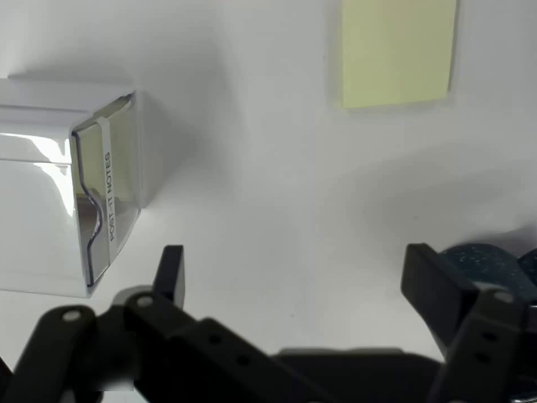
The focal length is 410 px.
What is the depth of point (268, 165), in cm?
34.9
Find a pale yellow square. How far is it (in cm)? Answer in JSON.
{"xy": [396, 31], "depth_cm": 29.1}
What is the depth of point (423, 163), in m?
0.334
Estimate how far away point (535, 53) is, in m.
0.292
